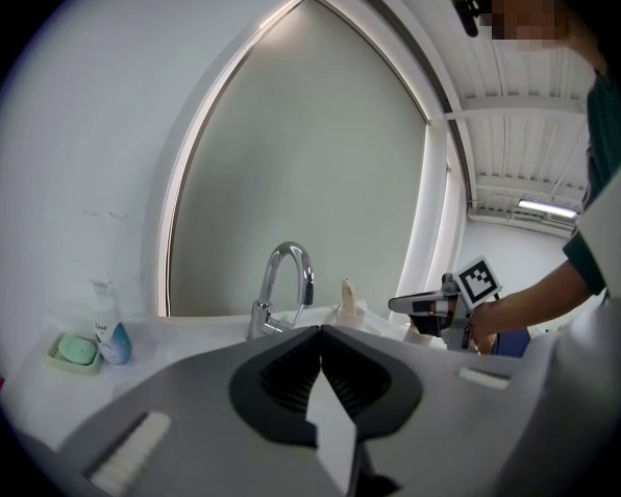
Along the viewing direction, how far away is the point at column 427, row 159, in centimetres? A rough figure will do. Format: JSON -> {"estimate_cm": 123}
How big is the depth gap between the point at column 393, row 243 and the point at column 364, row 239, in centimetres? A rough figure will do. Format: JSON -> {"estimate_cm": 22}
The point at column 282, row 293 is how far from the point at column 364, row 239, in centimetres? A rough figure will do. Format: JSON -> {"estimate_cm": 52}
How much further away from here is the point at column 281, row 217 than the point at column 217, row 153, in centimetres? A rough figure will do. Format: JSON -> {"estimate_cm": 16}
For this image, determine the depth of the point at column 311, row 131. Report lengths in centimetres. A rough figure will do. Format: JSON -> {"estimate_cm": 53}
Where along the depth axis is the point at column 282, row 293, counting from the camera, in centimetres? A rough figure will do. Format: JSON -> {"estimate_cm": 59}
